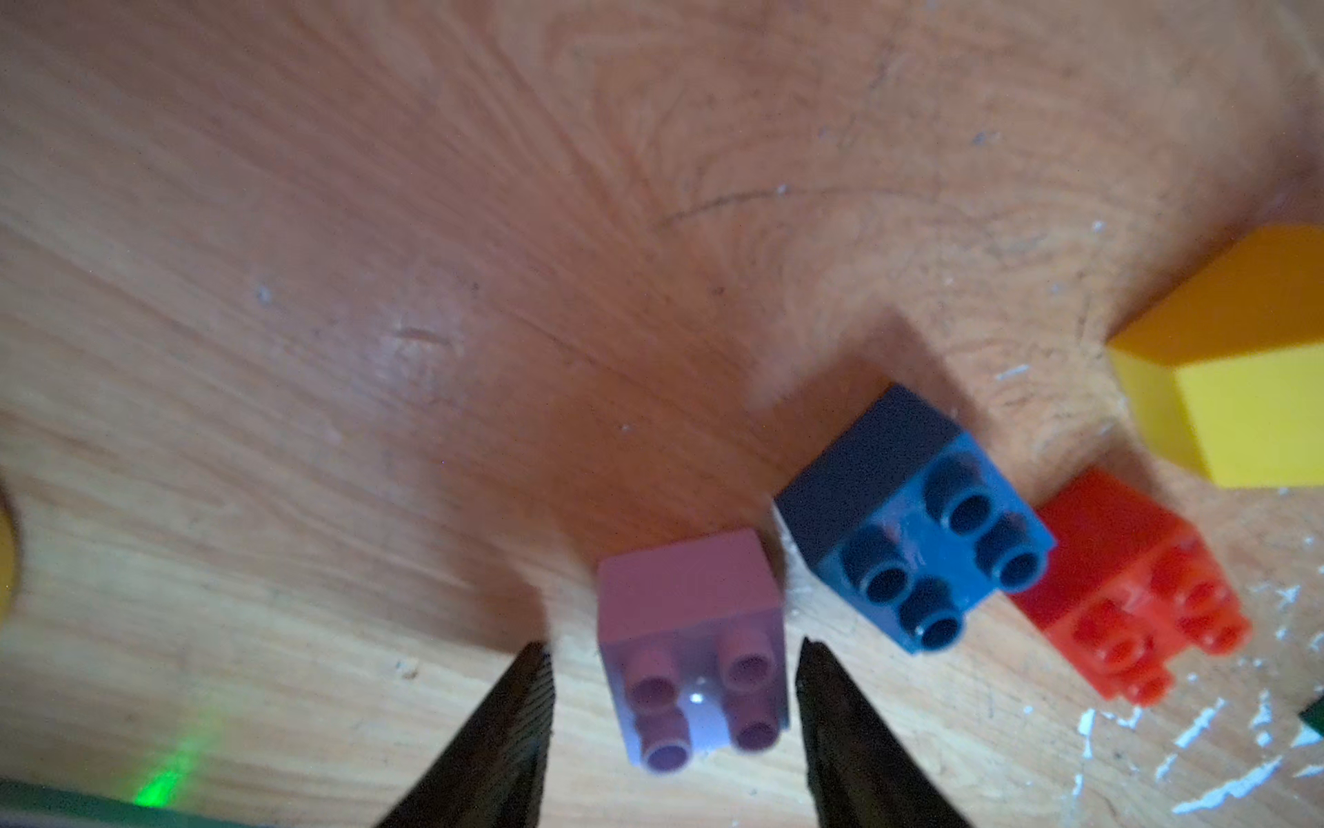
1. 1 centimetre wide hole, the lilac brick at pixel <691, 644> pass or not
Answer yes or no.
No
